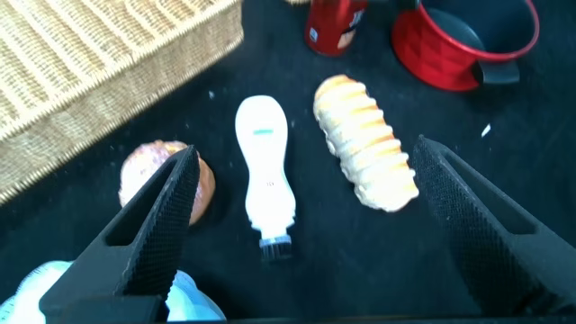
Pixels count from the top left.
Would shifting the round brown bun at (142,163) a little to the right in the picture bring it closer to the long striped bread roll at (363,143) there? yes
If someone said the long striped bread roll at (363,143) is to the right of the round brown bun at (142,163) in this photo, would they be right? yes
